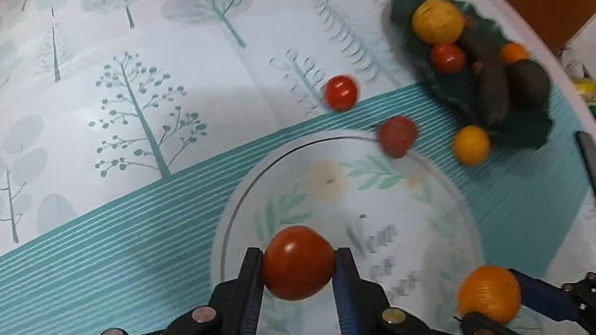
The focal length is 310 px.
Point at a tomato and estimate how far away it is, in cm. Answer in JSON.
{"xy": [299, 260], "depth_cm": 11.1}
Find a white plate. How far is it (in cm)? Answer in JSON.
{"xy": [407, 224], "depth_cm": 20.5}
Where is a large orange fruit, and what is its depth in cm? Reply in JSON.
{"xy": [489, 291], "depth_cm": 12.9}
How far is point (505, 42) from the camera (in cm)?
31.8
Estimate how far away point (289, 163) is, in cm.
20.5
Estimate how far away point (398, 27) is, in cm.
25.5
